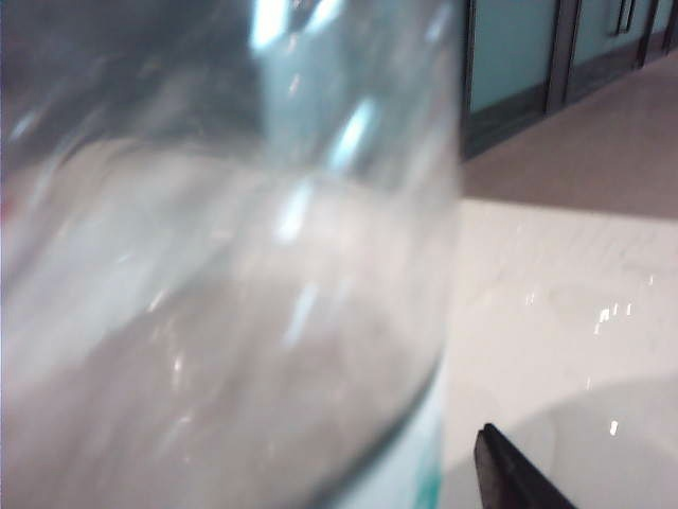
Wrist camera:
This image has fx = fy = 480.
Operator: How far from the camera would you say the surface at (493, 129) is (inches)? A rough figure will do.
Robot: 110 inches
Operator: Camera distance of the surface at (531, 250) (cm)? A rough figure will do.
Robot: 30 centimetres
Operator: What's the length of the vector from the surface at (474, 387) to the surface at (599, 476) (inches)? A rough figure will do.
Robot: 2 inches
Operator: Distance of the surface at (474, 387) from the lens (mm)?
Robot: 212 millimetres
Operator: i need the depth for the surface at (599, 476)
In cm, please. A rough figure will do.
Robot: 17 centimetres
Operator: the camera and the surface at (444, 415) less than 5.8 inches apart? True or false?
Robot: false
